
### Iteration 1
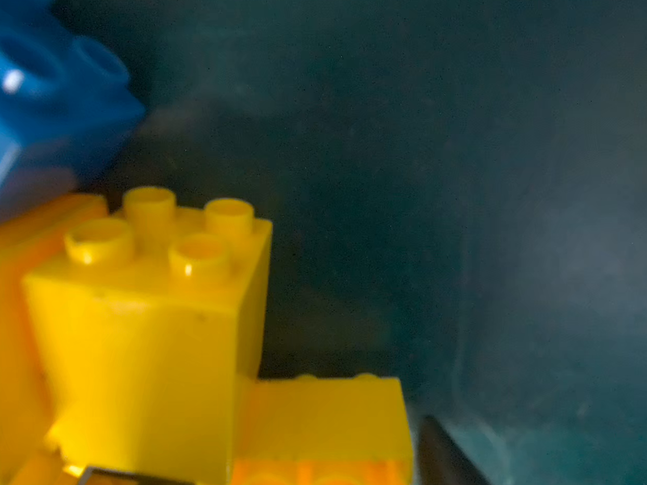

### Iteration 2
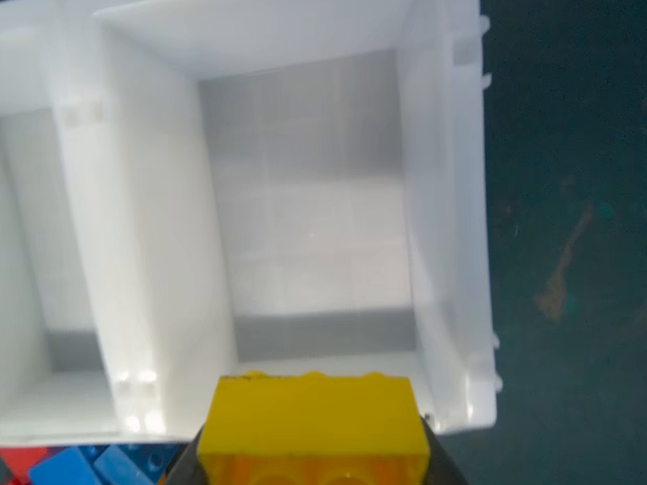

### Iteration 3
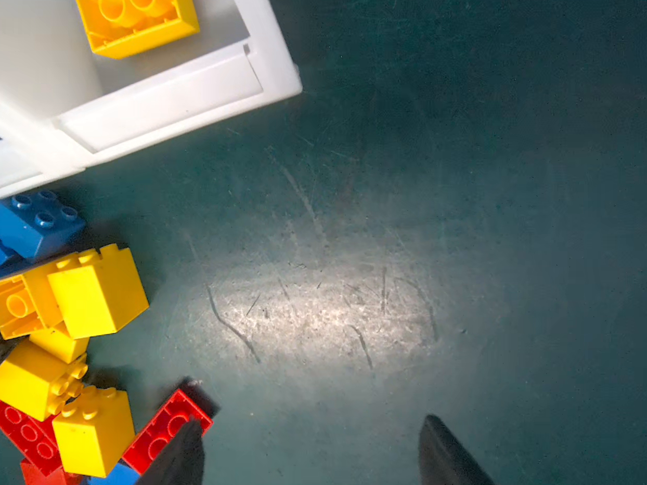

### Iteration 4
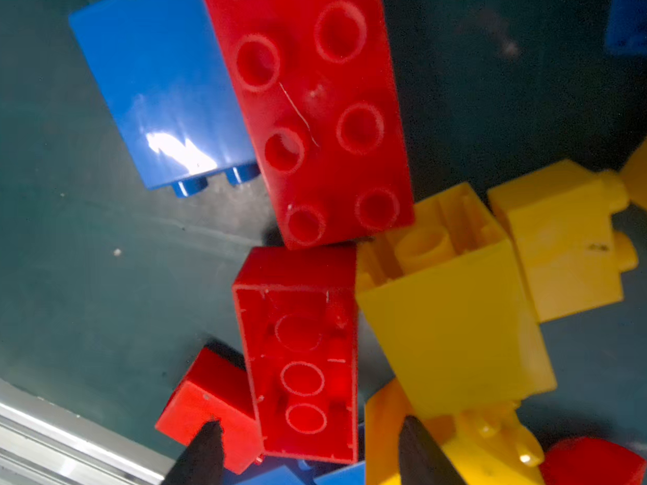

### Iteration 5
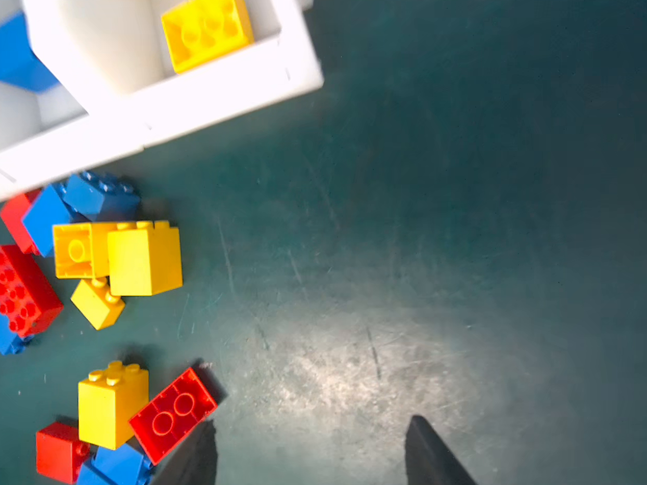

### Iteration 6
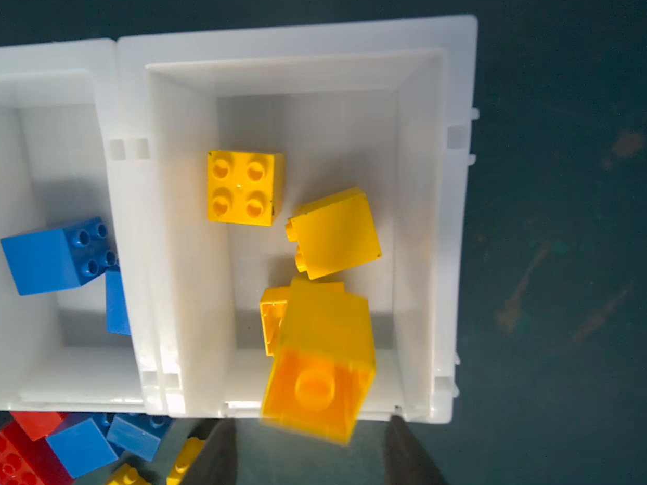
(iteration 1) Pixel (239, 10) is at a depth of 2.5 inches.
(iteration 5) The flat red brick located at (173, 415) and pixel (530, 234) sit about 9.4 inches from each other.
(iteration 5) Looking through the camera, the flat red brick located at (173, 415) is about 9.0 inches away.
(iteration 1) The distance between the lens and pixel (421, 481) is 3.2 inches.
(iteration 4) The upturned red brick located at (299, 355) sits 3.8 inches from the camera.
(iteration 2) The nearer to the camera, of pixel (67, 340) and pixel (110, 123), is pixel (110, 123).
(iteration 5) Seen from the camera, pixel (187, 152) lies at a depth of 9.2 inches.
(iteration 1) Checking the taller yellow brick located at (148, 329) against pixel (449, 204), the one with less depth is the taller yellow brick located at (148, 329).
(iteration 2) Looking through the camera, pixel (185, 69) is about 6.1 inches away.
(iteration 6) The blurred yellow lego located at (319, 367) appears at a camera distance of 5.6 inches.
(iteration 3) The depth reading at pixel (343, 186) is 7.4 inches.
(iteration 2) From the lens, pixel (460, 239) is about 4.4 inches away.
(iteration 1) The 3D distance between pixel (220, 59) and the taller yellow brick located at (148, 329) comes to 1.9 inches.
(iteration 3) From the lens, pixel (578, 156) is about 6.8 inches away.
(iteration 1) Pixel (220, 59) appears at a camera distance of 2.6 inches.
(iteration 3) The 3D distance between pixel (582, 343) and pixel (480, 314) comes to 2.1 inches.
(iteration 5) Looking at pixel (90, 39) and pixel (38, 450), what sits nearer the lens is pixel (90, 39).
